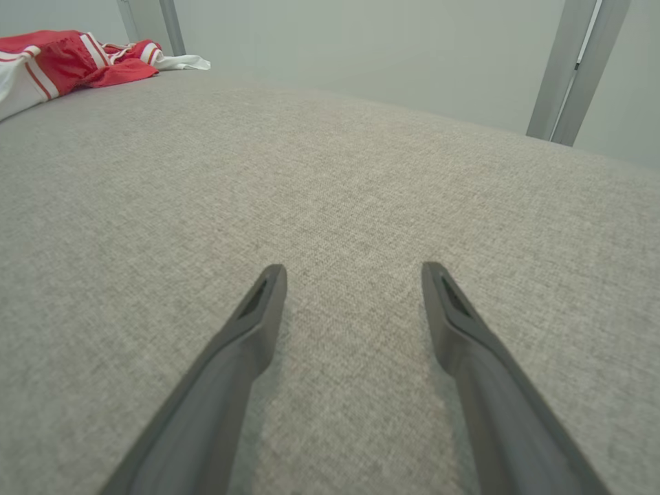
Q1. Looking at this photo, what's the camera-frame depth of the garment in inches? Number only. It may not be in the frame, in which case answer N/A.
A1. 13

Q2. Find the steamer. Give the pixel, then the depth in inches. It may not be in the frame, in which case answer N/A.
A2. N/A

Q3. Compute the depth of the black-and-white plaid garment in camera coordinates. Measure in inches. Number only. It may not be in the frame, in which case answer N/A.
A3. N/A

